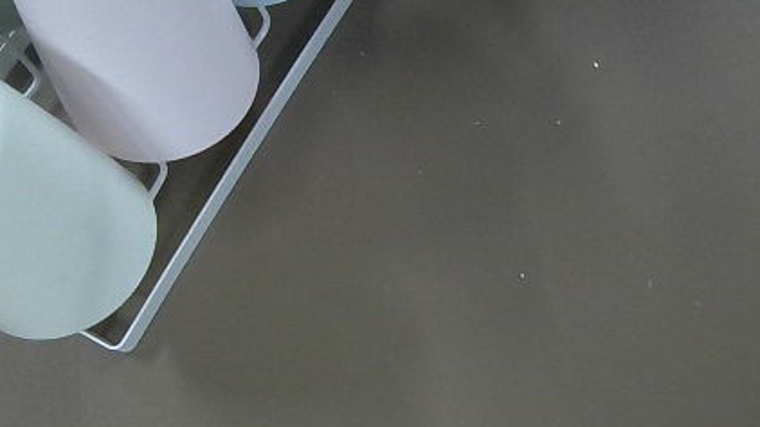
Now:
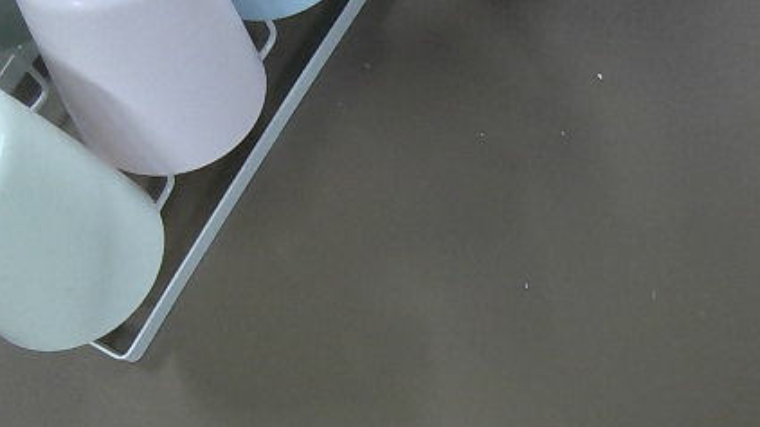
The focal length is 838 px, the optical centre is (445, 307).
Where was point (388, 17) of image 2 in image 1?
[382, 4]
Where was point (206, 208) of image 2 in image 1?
[200, 196]
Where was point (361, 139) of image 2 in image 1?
[355, 128]
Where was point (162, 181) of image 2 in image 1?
[155, 168]
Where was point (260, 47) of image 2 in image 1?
[253, 33]
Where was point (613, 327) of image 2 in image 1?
[609, 316]
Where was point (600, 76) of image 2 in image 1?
[596, 64]
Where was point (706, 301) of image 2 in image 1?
[703, 290]
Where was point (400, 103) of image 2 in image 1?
[395, 91]
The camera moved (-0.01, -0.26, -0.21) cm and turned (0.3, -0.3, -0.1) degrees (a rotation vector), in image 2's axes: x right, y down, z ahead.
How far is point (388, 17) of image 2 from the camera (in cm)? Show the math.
Match in image 1: (382, 4)
Lens distortion: small
With the camera's turn undone = (382, 4) rotated by (-0.3, 0.3, 0.1) degrees = (387, 9)
Shift in y = 9 - 17 = -8 px, too small to triangulate
Depth ~ 42.2 cm
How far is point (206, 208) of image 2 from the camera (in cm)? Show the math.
Match in image 1: (200, 196)
Lens distortion: small
With the camera's turn undone = (200, 196) rotated by (-0.3, 0.3, 0.1) degrees = (205, 200)
Shift in y = 200 - 208 = -8 px, too small to triangulate
Depth ~ 40.6 cm
